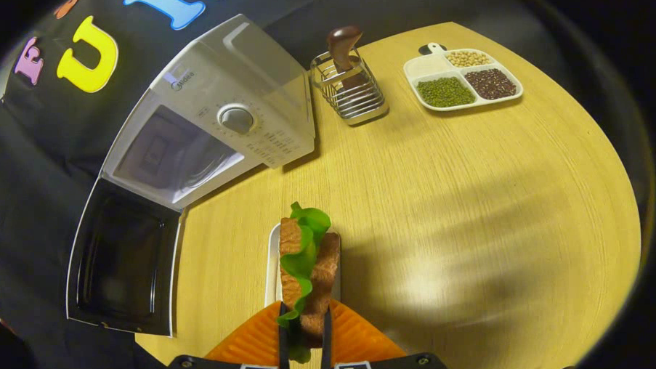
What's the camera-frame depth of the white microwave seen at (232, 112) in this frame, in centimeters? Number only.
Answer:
25
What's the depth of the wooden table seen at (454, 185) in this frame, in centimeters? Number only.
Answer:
22
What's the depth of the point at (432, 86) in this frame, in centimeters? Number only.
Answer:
28
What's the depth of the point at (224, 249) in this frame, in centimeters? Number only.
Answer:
37
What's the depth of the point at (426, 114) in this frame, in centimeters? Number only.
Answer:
28
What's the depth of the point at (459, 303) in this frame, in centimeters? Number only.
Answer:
16
